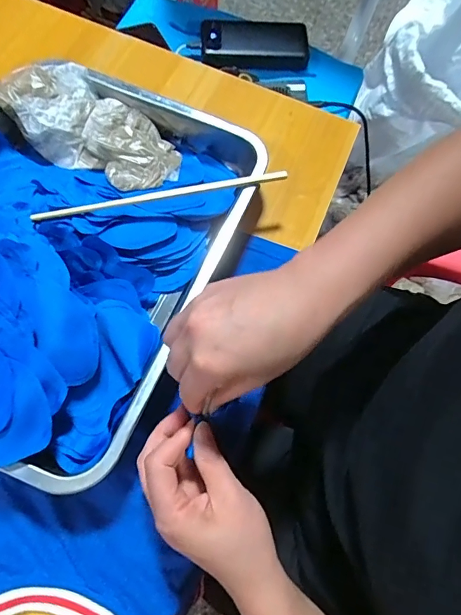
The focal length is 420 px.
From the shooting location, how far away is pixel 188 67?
52.3 centimetres

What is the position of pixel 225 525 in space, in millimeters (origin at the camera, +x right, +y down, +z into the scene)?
(-3, 140, 271)

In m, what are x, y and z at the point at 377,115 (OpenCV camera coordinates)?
(0.283, -0.369, 0.814)

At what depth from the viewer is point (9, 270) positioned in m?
0.321

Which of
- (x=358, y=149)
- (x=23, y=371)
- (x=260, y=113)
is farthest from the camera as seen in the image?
(x=358, y=149)

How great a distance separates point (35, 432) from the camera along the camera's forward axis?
0.288 m

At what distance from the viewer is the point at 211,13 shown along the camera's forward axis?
0.728 metres

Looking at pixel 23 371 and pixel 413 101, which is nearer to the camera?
pixel 23 371

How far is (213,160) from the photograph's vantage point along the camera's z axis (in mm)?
445

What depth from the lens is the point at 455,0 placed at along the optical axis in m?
1.021

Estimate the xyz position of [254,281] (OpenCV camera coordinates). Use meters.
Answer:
(0.015, -0.017, 0.272)

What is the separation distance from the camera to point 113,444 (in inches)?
11.85

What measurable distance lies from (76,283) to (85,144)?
0.155 metres

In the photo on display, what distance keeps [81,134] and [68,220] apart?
0.374 feet

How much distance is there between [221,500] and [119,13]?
4.496ft

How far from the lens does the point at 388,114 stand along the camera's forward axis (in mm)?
795

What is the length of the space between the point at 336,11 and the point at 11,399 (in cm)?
215.1

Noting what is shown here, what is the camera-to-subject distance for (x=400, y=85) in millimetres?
752

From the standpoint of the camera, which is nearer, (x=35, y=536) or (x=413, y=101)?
(x=35, y=536)

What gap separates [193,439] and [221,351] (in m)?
0.081

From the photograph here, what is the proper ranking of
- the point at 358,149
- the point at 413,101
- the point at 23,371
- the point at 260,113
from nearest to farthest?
1. the point at 23,371
2. the point at 260,113
3. the point at 413,101
4. the point at 358,149

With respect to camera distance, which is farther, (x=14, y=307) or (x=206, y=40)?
(x=206, y=40)

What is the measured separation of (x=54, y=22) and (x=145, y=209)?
1.078ft
